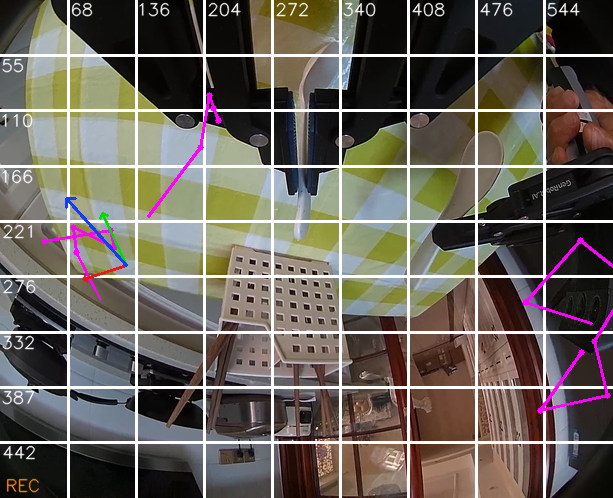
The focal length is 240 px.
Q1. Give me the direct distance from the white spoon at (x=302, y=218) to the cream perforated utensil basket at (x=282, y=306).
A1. ~0.145m

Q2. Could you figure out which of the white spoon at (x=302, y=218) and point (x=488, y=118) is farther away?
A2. Point (x=488, y=118)

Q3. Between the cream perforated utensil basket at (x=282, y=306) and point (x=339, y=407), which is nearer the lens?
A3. The cream perforated utensil basket at (x=282, y=306)

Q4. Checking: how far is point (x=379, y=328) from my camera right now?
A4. ~1.422m

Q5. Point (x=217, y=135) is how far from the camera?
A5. ~0.188m

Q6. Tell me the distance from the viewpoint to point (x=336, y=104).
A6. ~0.066m

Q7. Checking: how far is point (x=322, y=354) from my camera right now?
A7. ~0.234m

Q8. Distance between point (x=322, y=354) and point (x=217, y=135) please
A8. ~0.242m

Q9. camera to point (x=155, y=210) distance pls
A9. ~0.240m

